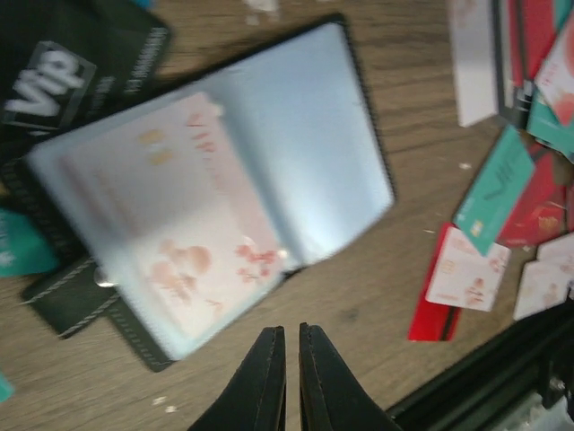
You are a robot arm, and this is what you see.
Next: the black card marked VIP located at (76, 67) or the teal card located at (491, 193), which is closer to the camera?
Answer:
black card marked VIP
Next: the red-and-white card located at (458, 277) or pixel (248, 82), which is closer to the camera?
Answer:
pixel (248, 82)
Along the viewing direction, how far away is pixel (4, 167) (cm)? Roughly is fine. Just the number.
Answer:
11
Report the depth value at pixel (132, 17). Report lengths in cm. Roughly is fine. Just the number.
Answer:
13
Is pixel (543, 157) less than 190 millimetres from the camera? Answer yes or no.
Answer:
no
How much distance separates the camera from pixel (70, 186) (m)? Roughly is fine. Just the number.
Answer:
0.11
